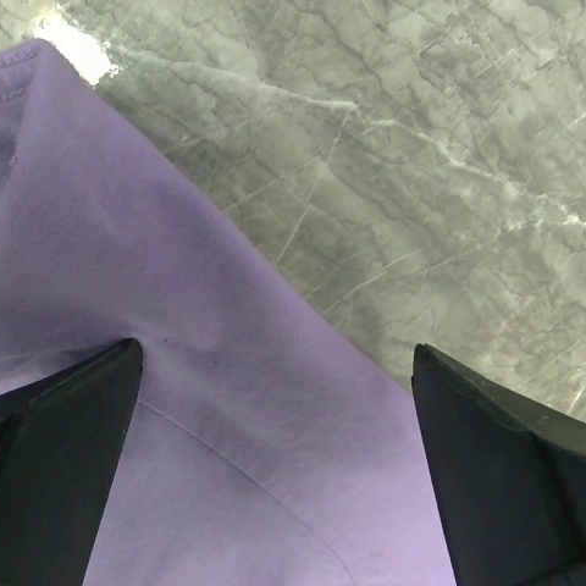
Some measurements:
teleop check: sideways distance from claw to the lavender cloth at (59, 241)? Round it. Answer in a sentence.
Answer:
The side offset from the fingertips to the lavender cloth at (59, 241) works out to 2 inches to the left.
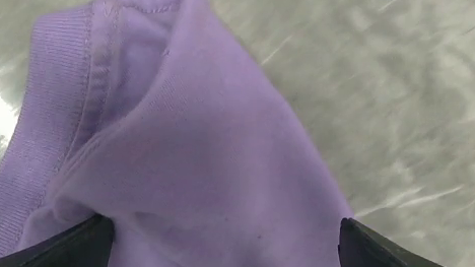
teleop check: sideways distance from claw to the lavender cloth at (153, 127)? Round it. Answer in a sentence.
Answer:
The side offset from the fingertips to the lavender cloth at (153, 127) works out to 1 inch to the left.
